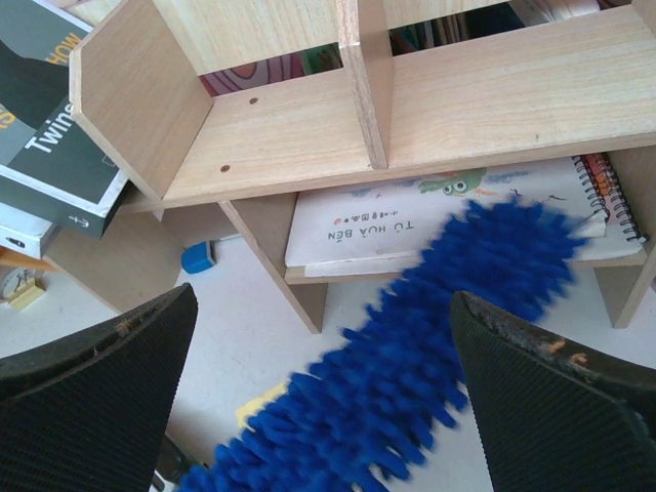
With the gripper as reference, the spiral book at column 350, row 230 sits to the right.
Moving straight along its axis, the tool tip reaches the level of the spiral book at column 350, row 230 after 0.190 meters.
